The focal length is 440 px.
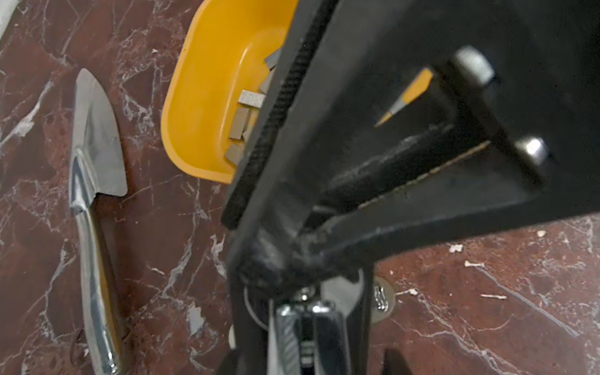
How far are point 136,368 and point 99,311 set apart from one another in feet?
0.168

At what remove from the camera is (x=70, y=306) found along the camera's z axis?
16.02 inches

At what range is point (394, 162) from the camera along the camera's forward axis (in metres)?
0.109

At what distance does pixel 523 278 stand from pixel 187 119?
26.8cm

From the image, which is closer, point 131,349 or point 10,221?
point 131,349

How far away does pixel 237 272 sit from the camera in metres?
0.097

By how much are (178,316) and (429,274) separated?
0.198 m

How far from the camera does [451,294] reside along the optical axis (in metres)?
0.303

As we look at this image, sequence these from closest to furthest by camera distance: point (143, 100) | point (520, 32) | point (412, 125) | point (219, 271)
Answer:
point (520, 32) < point (412, 125) < point (219, 271) < point (143, 100)

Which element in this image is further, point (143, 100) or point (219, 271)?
point (143, 100)

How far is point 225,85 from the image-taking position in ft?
1.286

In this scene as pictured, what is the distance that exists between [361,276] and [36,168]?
1.495 ft

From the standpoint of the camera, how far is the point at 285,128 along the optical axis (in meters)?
0.083

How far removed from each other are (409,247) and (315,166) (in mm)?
30

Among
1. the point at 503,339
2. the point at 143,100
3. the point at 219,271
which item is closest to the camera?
the point at 503,339

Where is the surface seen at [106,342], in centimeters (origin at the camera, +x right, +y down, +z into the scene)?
(-14.4, 10.6, 35.5)

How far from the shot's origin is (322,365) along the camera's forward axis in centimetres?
8.6

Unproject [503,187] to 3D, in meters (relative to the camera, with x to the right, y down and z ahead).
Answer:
(0.040, 0.000, 0.086)

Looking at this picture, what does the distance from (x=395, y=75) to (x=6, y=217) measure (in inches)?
19.74

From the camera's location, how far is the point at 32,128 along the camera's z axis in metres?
0.480

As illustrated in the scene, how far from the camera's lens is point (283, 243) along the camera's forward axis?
93 millimetres

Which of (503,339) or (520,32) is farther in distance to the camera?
(503,339)

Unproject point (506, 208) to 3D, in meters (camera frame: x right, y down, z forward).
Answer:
(0.040, 0.003, 0.085)
